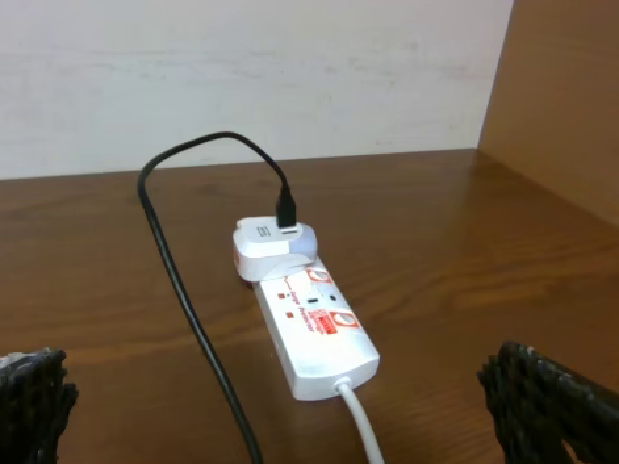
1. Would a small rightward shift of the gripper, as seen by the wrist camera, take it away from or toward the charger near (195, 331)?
Away from
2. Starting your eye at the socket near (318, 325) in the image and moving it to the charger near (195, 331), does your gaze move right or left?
Left
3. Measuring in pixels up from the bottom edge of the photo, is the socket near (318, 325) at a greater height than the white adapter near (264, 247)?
No
